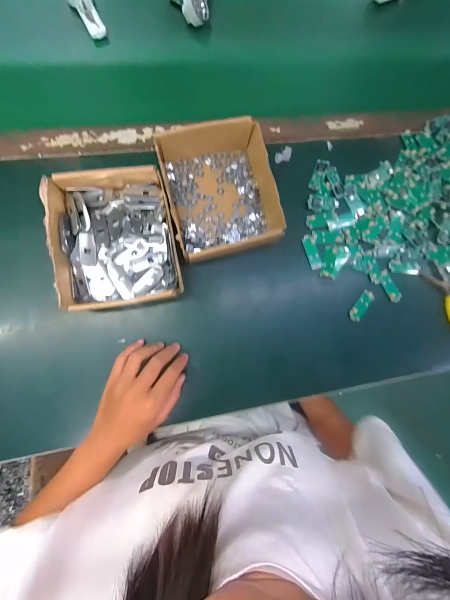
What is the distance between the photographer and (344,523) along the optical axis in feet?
0.758

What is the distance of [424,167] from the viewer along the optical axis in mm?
410

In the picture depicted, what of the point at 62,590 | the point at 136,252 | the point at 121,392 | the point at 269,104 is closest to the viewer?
the point at 62,590

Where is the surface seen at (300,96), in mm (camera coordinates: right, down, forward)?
(132, -354, 439)

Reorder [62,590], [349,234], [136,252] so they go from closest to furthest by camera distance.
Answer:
[62,590], [136,252], [349,234]

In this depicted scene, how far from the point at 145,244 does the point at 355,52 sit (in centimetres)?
46.4

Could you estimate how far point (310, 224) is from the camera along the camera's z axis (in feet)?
1.291

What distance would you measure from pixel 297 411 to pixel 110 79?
653 millimetres

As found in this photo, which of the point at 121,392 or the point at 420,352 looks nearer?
the point at 121,392

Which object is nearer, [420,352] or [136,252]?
[136,252]

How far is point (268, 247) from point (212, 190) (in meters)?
0.120

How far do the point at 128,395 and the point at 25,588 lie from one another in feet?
0.519

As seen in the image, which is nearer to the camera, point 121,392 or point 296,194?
point 121,392

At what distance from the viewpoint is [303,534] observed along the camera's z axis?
22.4cm

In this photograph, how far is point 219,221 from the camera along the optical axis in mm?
374

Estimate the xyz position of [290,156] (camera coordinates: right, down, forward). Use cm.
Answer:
(10.4, -22.8, 40.1)

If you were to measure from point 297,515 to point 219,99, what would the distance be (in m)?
0.618

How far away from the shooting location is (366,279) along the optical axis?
0.398m

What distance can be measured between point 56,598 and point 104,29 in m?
0.675

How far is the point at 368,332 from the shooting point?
22.43 inches

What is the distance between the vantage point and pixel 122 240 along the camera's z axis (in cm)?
33.5

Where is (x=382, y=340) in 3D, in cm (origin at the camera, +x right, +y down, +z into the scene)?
(33.8, 8.8, 54.3)

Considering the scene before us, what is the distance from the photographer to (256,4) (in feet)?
1.342
